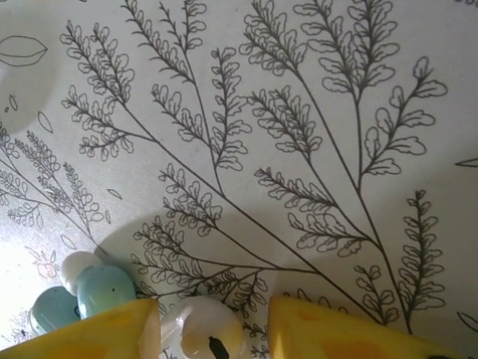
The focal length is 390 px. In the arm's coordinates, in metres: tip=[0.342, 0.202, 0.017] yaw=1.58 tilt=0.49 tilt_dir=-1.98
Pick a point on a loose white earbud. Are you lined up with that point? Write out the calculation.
Loose white earbud: at (209, 340)
Where the gripper would land: (217, 312)
Error right in the picture ≈ -0.001 m
Error up in the picture ≈ -0.005 m
Picture right, in the arm's axes = (cos(yaw), sin(yaw)) = (cos(1.58), sin(1.58)) = (-0.009, 1.000)
Picture up, in the arm's axes = (-sin(yaw), cos(yaw)) = (-1.000, -0.009)
Move = error right × picture right + error up × picture up = -0.001 × (-0.009, 1.000) + (-0.005) × (-1.000, -0.009) = (0.005, -0.001) m
Goal = tip + move = (0.342, 0.202) + (0.005, -0.001) = (0.347, 0.201) m
Length of the move = √(0.005² + (-0.001)²) = 0.005 m
Lined up (within 0.02 m)? 0.005 < 0.02, so yes
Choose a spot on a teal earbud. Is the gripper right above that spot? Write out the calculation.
Teal earbud: at (91, 293)
Where the gripper would land: (217, 312)
Error right in the picture ≈ -0.033 m
Error up in the picture ≈ 0.001 m
Picture right, in the arm's axes = (cos(yaw), sin(yaw)) = (cos(1.58), sin(1.58)) = (-0.009, 1.000)
Picture up, in the arm's axes = (-sin(yaw), cos(yaw)) = (-1.000, -0.009)
Move = error right × picture right + error up × picture up = -0.033 × (-0.009, 1.000) + 0.001 × (-1.000, -0.009) = (-0.001, -0.033) m
Goal = tip + move = (0.342, 0.202) + (-0.001, -0.033) = (0.341, 0.169) m
Length of the move = √((-0.001)² + (-0.033)²) = 0.033 m
Lined up (within 0.02 m)? 0.033 ≥ 0.02, so no
